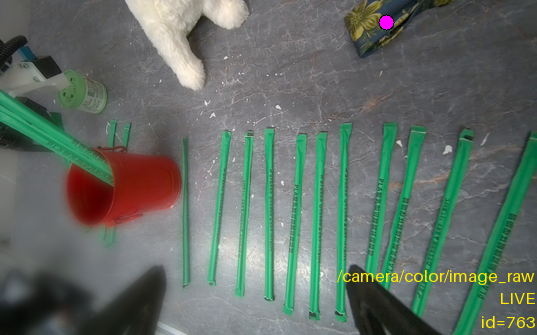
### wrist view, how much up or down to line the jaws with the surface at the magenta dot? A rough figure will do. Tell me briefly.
Go 0.13 meters up.

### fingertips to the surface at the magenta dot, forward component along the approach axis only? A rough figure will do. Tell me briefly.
Roughly 0.21 meters.

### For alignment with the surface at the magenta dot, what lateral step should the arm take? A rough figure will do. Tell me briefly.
It's 0.15 meters to the right.

